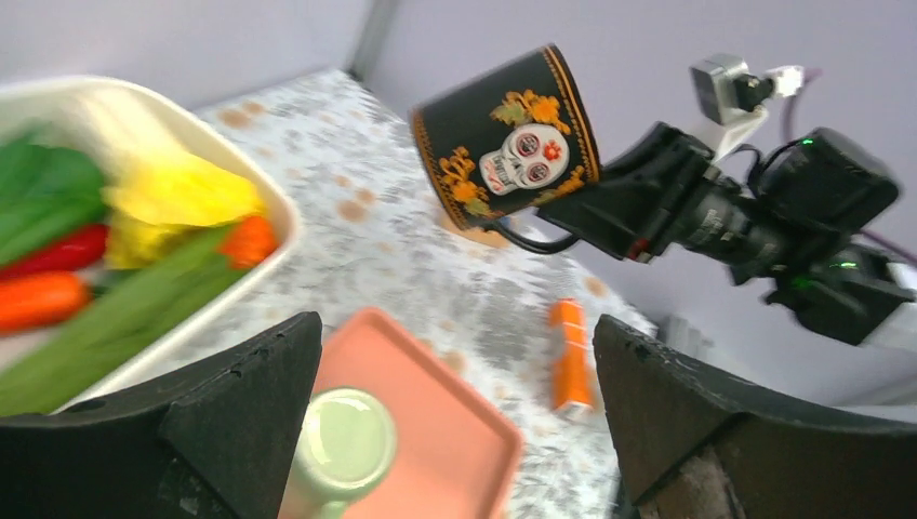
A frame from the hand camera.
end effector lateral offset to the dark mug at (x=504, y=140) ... 3.1 cm right
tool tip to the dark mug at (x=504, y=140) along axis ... 17.7 cm
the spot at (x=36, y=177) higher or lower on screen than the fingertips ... higher
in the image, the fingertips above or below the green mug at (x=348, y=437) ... above
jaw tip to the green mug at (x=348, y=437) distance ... 22.9 cm
